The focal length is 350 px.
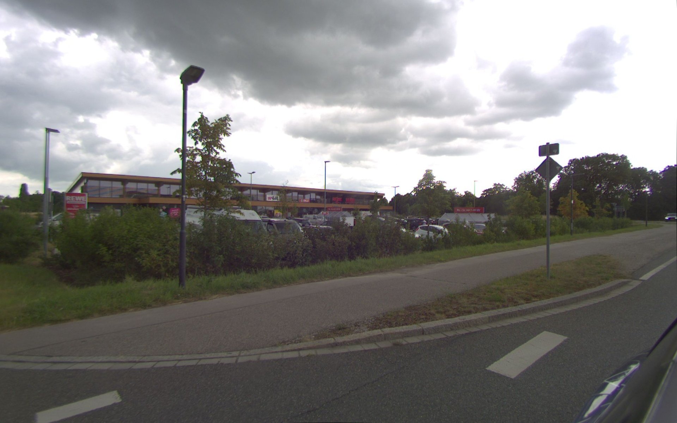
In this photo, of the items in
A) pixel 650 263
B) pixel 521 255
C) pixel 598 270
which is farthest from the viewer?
pixel 521 255

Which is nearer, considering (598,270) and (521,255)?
(598,270)

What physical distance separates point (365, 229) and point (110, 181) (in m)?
63.6

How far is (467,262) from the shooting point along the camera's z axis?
441 inches

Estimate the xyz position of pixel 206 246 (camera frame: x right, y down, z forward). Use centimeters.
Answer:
(-337, 98, 927)

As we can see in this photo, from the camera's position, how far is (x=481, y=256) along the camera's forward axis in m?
12.6

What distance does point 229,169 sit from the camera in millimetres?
12366

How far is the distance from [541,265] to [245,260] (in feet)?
29.3

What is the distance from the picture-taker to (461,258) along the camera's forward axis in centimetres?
1220

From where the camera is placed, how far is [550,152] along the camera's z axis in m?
7.76

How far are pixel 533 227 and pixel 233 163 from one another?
22.0m

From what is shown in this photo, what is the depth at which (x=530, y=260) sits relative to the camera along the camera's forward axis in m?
11.4

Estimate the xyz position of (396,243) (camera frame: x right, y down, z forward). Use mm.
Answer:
(2755, 1500, 15392)

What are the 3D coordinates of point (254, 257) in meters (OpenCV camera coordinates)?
(-2.34, 1.42, 10.30)

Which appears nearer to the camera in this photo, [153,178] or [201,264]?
[201,264]

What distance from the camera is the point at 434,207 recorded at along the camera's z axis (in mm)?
20132

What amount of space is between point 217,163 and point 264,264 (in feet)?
11.8

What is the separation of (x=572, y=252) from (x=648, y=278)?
6314 mm

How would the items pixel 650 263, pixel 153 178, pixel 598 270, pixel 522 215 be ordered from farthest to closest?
pixel 153 178 > pixel 522 215 > pixel 650 263 > pixel 598 270

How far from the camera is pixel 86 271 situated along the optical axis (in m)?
10.3

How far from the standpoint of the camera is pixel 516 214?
26.4 meters

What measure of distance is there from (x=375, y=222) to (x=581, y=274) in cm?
750

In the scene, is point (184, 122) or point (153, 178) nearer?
point (184, 122)
